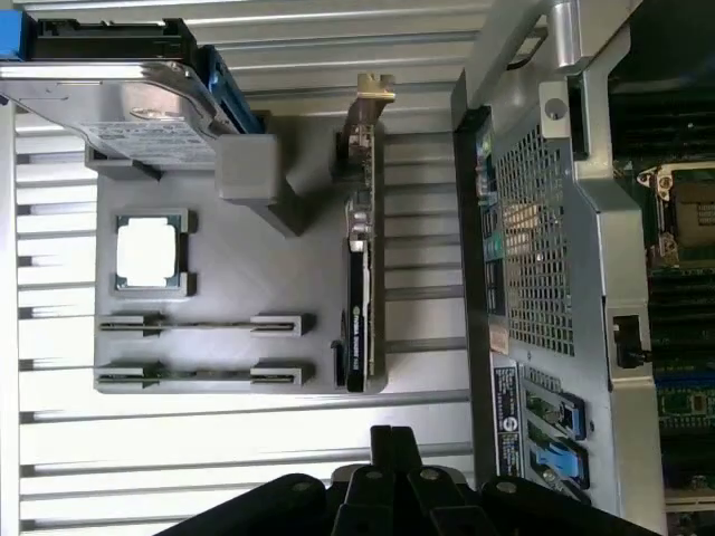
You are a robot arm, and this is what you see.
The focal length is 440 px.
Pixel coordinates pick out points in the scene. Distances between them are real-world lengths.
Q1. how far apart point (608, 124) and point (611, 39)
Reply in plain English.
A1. About 3.7 cm.

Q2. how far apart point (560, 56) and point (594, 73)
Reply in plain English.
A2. About 1.8 cm.

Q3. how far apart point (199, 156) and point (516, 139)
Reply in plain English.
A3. About 20.0 cm.

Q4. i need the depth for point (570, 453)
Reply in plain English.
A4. Somewhere near 19.0 cm.

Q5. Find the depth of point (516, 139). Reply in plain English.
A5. Roughly 24.4 cm.

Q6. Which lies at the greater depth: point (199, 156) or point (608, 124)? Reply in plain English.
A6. It's point (199, 156).

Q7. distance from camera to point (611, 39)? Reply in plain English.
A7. The depth is 18.4 cm.

